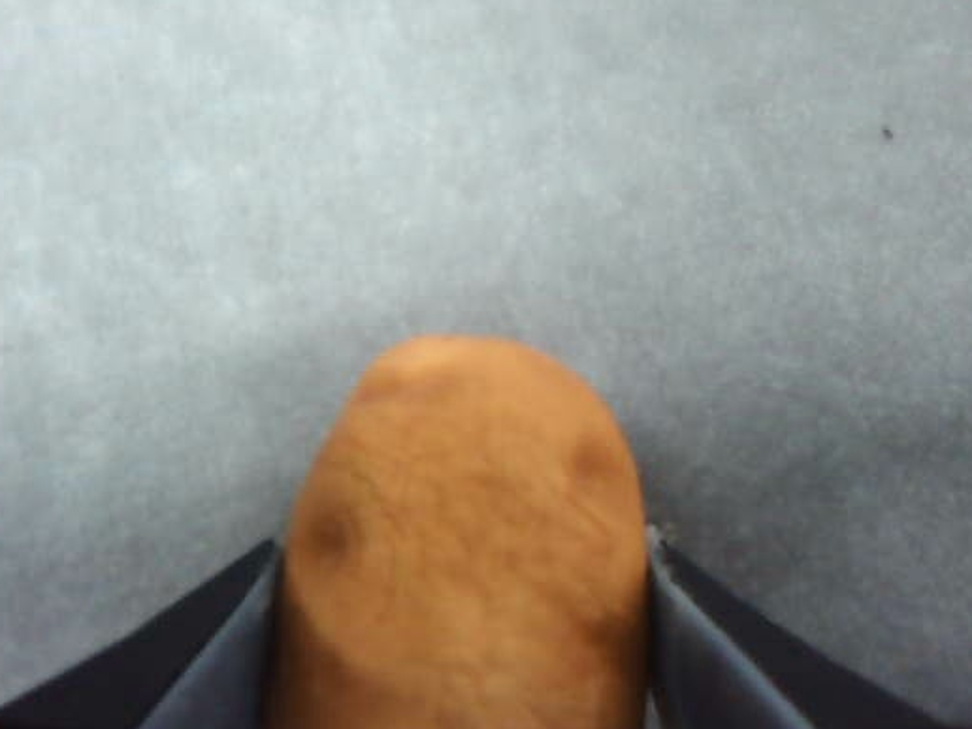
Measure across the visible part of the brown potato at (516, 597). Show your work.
True span ≈ 4.9 cm
Endpoints: (281, 592), (646, 600)
Apparent span = √((646 - 281)² + (600 - 592)²) = 365 px
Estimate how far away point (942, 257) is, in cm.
19.0
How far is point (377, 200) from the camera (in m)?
0.209
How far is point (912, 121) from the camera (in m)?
0.206
